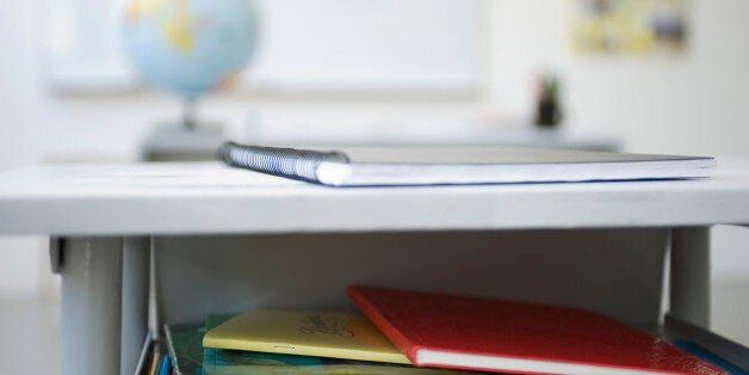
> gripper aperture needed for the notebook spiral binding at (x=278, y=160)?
15 mm.
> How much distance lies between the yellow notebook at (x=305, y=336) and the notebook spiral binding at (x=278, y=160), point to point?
115 mm.
